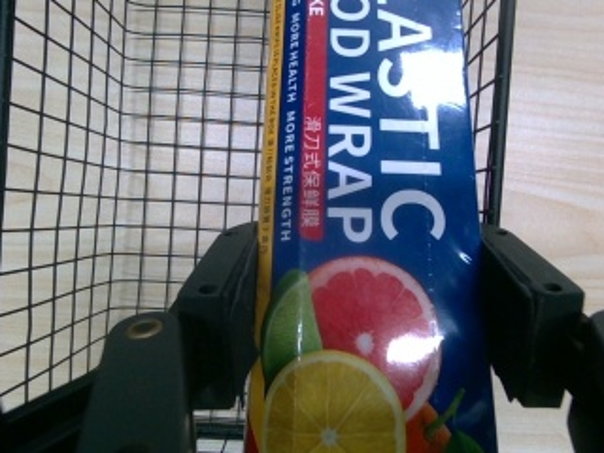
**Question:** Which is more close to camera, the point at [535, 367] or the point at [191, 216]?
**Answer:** the point at [535, 367]

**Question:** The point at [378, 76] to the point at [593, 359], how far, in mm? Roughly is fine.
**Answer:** 69 millimetres

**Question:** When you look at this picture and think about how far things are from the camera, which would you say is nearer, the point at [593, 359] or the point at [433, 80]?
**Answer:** the point at [593, 359]

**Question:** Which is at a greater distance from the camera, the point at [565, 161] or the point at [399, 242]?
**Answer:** the point at [565, 161]

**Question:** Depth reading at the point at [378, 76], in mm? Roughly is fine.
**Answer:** 92 millimetres

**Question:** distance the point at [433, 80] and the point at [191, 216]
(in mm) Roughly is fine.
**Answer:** 137 millimetres

